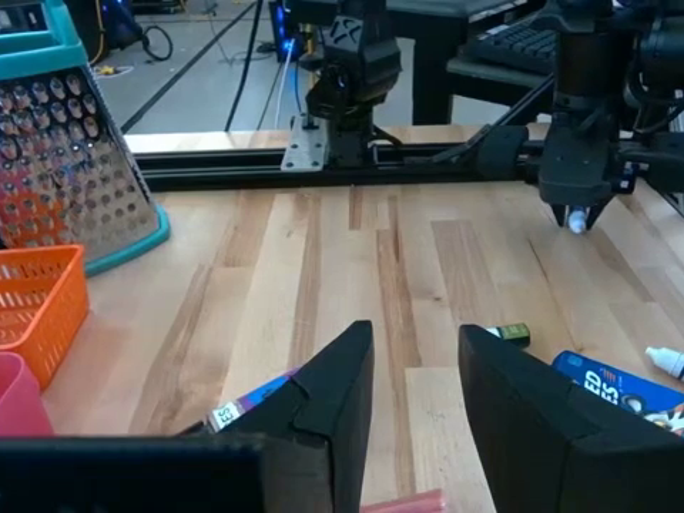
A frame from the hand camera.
the point at 547,111 depth estimate: 0.528 metres
the point at 460,228 camera distance: 0.479 metres
the point at 103,66 camera range: 3.891 metres
the point at 401,148 z distance from camera: 0.584 metres
less depth (the point at 488,291 vs the point at 22,342): the point at 22,342
